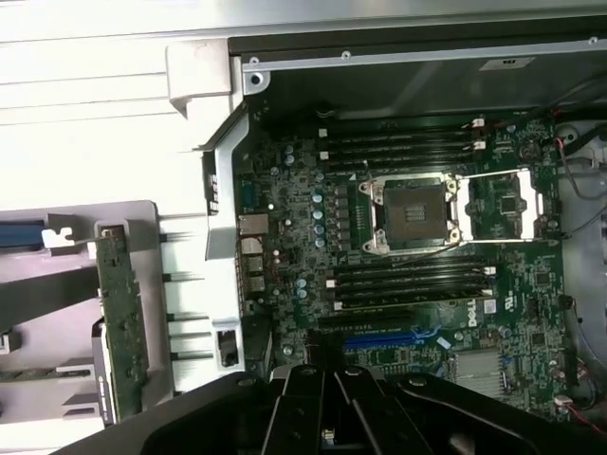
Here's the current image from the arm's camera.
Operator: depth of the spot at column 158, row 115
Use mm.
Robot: Its depth is about 362 millimeters.
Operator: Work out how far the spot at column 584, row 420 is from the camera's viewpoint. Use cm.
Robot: Its depth is about 35.9 centimeters.
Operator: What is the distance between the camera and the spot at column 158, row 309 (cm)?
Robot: 36.8 centimeters from the camera.
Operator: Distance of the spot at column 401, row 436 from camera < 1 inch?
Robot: no
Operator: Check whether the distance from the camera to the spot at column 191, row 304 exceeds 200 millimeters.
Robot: yes
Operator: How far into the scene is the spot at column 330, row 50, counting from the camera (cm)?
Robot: Estimated at 20.1 centimeters.
